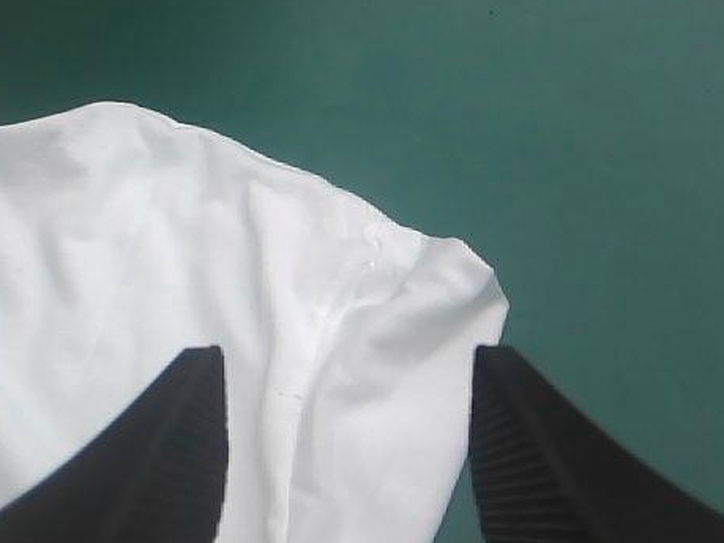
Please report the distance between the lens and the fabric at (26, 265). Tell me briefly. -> Somewhere near 40.6 cm.
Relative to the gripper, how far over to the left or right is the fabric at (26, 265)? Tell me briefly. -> Approximately 16.2 cm left.
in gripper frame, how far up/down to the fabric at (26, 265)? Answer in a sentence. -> The gripper should go 10.4 cm down.
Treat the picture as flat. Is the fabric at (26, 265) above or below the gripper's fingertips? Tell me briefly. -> In the picture, the fabric at (26, 265) is above the gripper's fingertips.
